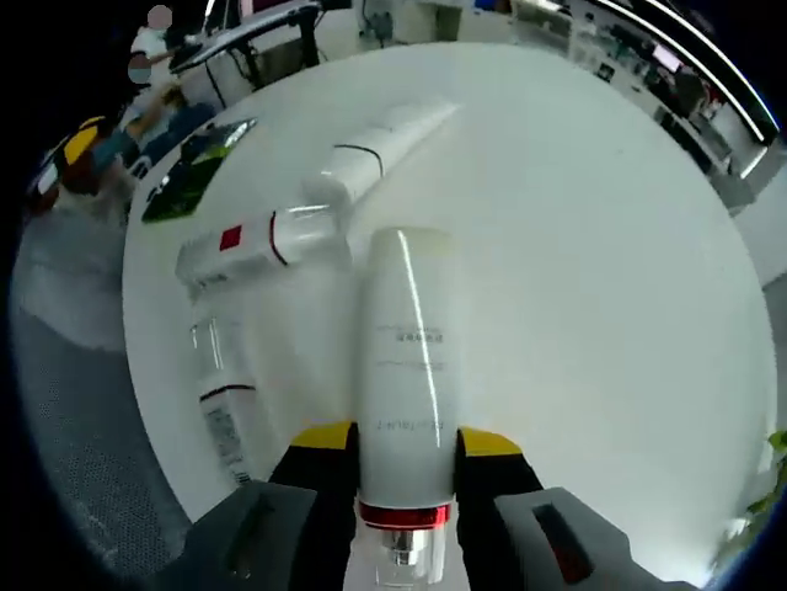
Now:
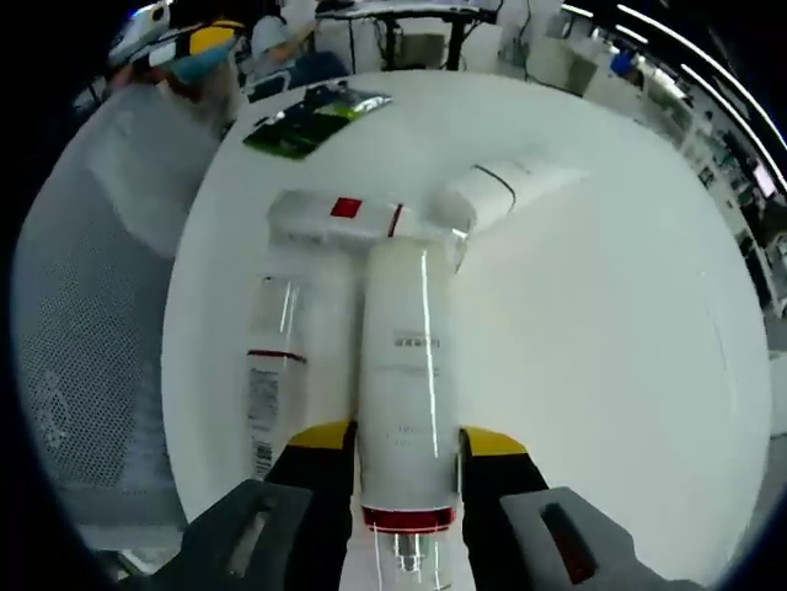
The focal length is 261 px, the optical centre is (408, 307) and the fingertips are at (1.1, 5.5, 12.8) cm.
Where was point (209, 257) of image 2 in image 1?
[150, 332]
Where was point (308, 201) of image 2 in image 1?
[204, 246]
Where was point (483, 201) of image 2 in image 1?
[350, 174]
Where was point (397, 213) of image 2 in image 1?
[272, 222]
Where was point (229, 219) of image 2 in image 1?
[153, 292]
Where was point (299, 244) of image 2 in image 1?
[211, 287]
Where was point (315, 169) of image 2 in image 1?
[204, 215]
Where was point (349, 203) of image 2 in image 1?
[234, 232]
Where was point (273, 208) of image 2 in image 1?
[178, 266]
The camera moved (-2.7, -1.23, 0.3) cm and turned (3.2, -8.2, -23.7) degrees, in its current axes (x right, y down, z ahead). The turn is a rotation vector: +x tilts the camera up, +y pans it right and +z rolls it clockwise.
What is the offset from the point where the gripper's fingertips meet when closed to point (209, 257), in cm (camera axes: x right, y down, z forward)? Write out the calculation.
Same point in image 1: (150, 332)
Lens distortion: too large to triangulate
Depth ≈ 15.9 cm
Right of the camera ≈ -15.7 cm
Down from the camera ≈ -3.9 cm
From the fingertips = (right, down, depth) − fingertips = (-15.7, -3.9, 15.9) − (1.1, 5.5, 12.8) = (-16.8, -9.4, 3.1) cm
Would the fingertips close on that exact spot? no
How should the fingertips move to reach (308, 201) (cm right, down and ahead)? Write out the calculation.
Same point in image 1: (204, 246)
Lens distortion: too large to triangulate
Depth ≈ 13.9 cm
Right of the camera ≈ -6.0 cm
Down from the camera ≈ -6.4 cm
From the fingertips = (right, down, depth) − fingertips = (-6.0, -6.4, 13.9) − (1.1, 5.5, 12.8) = (-7.1, -11.9, 1.1) cm
Would the fingertips close on that exact spot? no
